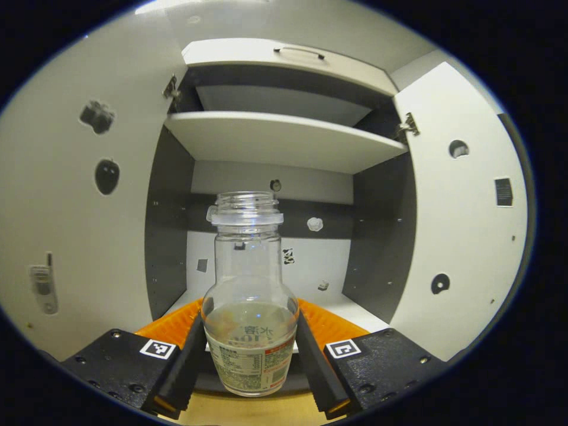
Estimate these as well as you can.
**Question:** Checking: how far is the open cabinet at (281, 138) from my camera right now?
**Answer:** About 349 mm

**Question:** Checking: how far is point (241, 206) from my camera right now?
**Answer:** About 98 mm

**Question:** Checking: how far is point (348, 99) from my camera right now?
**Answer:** About 380 mm

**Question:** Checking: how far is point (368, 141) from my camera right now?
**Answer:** About 331 mm

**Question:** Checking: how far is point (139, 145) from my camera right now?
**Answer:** About 171 mm

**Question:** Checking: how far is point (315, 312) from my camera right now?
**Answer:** About 119 mm

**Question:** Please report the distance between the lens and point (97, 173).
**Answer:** About 106 mm

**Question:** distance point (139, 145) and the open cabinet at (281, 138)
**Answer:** About 259 mm

